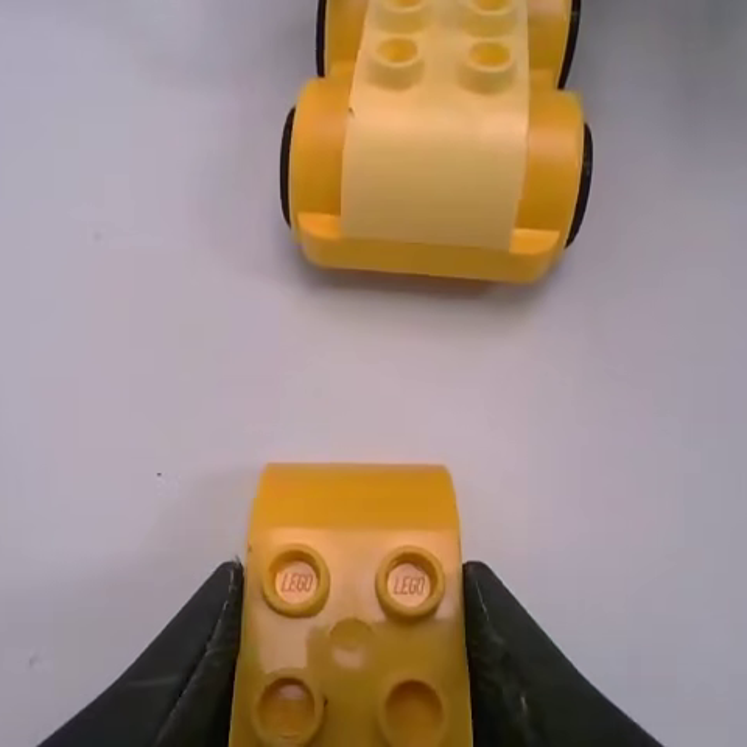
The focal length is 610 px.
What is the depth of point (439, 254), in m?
0.12
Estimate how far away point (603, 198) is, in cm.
14.5
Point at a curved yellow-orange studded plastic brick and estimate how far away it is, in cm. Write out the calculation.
Pixel: (354, 646)
Endpoints: (245, 606), (461, 606)
Apparent span = 461 - 245 = 216 px
Real span ≈ 3.0 cm
Distance = focal length · real span / apparent span = 610 · 3.0 / 216 = 8.5 cm
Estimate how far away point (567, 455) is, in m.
0.12
